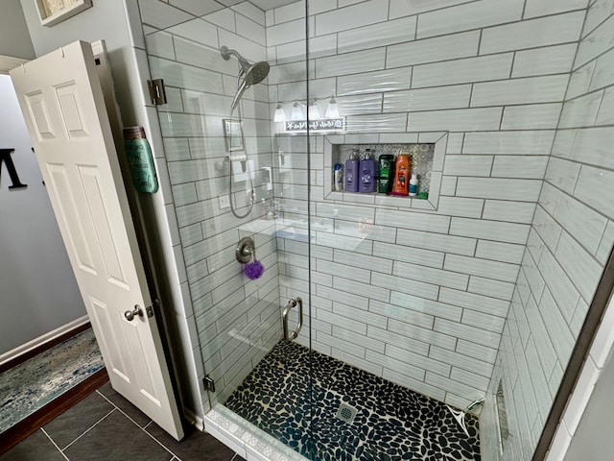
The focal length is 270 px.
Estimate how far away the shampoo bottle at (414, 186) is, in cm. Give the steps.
Edges: (414, 173), (413, 196)
True size ≈ 13.4 cm
Size in the image = √((414 − 413)² + (196 − 173)²) = 23 px
Distance from the camera = focal length × true size ÷ size in the image = 270 × 13.4 ÷ 23 = 157.3 cm
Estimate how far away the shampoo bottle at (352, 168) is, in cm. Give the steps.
Edges: (352, 149), (351, 192)
True size ≈ 26.6 cm
Size in the image = √((352 − 351)² + (192 − 149)²) = 43 px
Distance from the camera = focal length × true size ÷ size in the image = 270 × 26.6 ÷ 43 = 167.0 cm
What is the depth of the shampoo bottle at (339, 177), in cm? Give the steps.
Edges: (338, 163), (338, 191)
True size ≈ 18.2 cm
Size in the image = 191 − 163 = 28 px
Distance from the camera = focal length × true size ÷ size in the image = 270 × 18.2 ÷ 28 = 175.5 cm
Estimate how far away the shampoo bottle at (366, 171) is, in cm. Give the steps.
Edges: (367, 148), (367, 193)
True size ≈ 27.3 cm
Size in the image = 193 − 148 = 45 px
Distance from the camera = focal length × true size ÷ size in the image = 270 × 27.3 ÷ 45 = 163.8 cm
